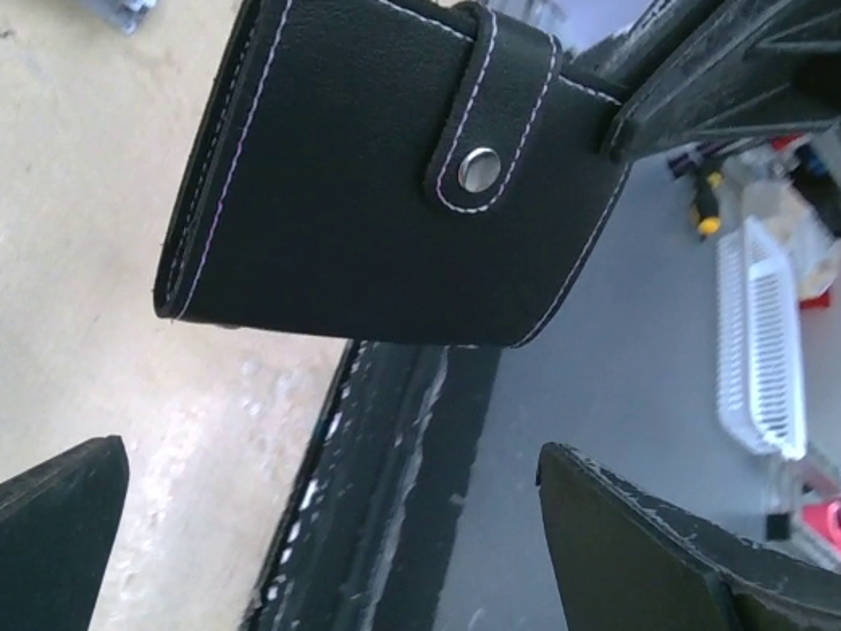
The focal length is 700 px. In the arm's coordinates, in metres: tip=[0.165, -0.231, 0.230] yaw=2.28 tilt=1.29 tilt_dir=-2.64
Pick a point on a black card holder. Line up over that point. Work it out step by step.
Black card holder: pixel (399, 189)
Going straight down, the gripper lands at: (62, 541)
Gap right in the picture ≈ -0.001 m
Gap up in the picture ≈ 0.052 m
Picture right, in the arm's axes = (cos(yaw), sin(yaw)) = (cos(2.28), sin(2.28)) = (-0.651, 0.759)
Picture up, in the arm's axes = (-sin(yaw), cos(yaw)) = (-0.759, -0.651)
Move = gap right * picture right + gap up * picture up = -0.001 * (-0.651, 0.759) + 0.052 * (-0.759, -0.651) = (-0.039, -0.035) m
Target = tip + move = (0.165, -0.231) + (-0.039, -0.035) = (0.126, -0.266) m
Length of the move = sqrt((-0.039)^2 + (-0.035)^2) = 0.052 m
Lined up already (within 0.02 m)? 0.052 >= 0.02, so no
